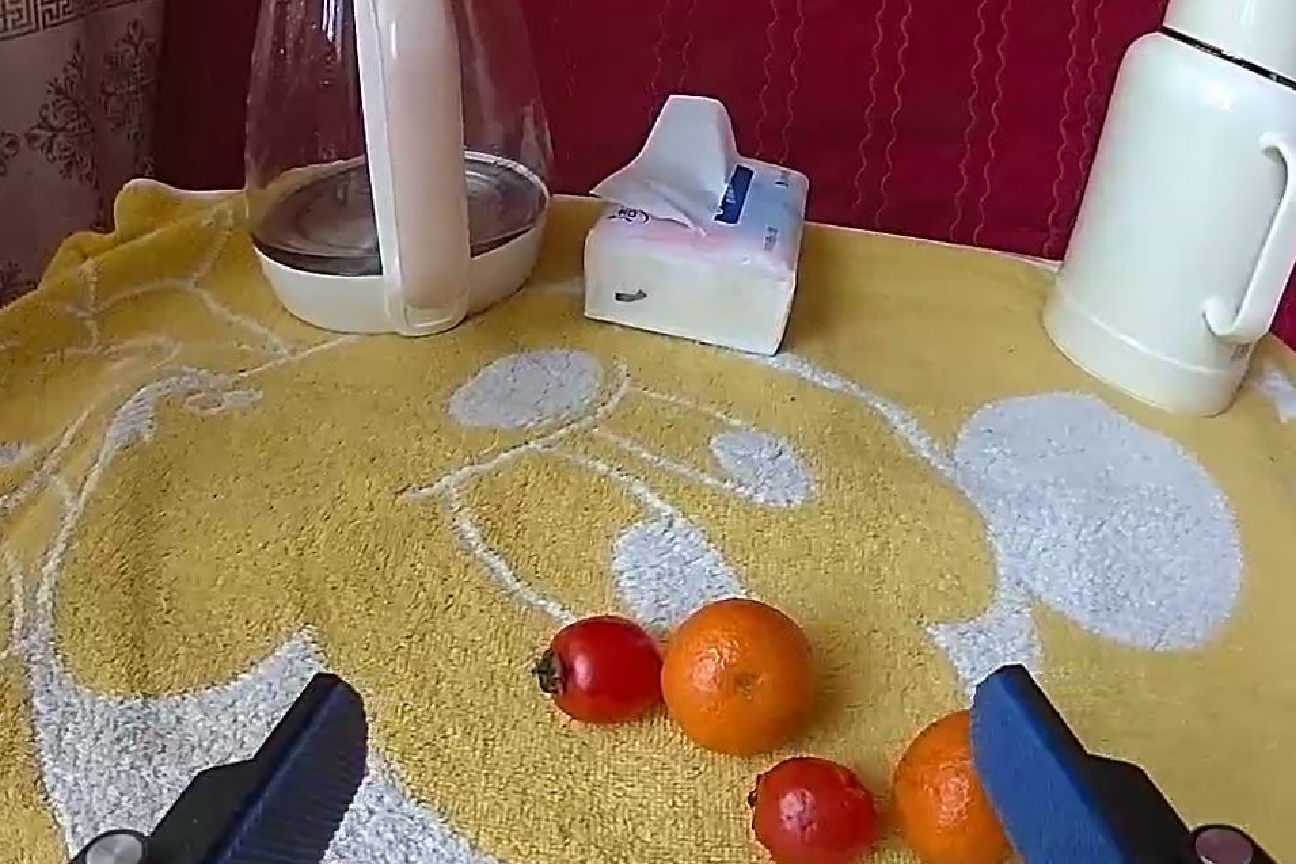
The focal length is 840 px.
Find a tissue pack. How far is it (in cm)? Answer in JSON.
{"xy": [694, 248], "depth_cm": 35.3}
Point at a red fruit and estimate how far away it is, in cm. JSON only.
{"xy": [596, 670], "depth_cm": 20.3}
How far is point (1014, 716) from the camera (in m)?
0.10
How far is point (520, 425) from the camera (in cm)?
30.6
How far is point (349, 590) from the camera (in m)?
0.24
